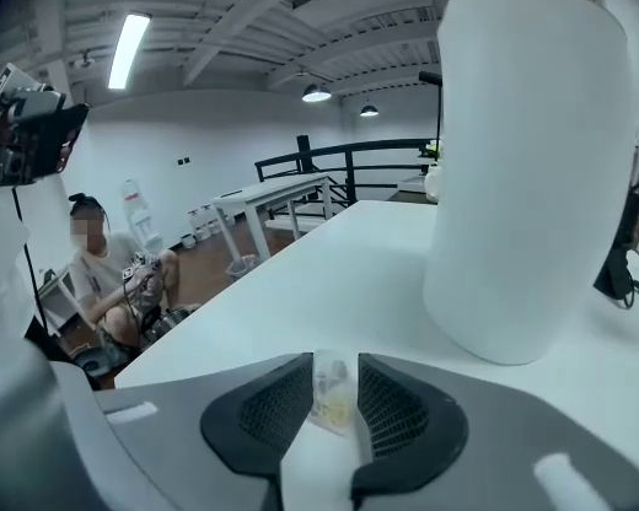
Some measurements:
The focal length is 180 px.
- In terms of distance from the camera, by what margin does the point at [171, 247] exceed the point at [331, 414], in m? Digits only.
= 2.85
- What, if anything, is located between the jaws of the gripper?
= A small, translucent packet with some yellowish contents is between the jaws.
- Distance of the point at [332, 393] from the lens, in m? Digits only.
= 0.11
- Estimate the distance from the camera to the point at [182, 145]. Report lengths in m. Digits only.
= 2.72
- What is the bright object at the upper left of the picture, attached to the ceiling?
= A long rectangular ceiling light
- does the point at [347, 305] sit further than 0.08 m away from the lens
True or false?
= true
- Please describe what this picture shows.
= A wrist-mounted view shows a gripper above a white table with a large white cylindrical object on it, in a white-walled room where a person sits in the background at the left.
